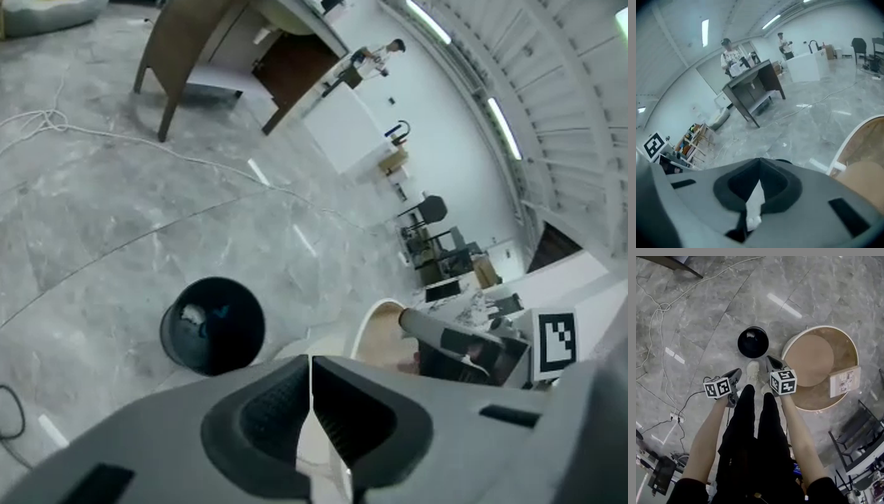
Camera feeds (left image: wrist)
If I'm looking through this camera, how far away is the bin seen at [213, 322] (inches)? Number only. 19.8
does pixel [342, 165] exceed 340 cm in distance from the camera Nope.
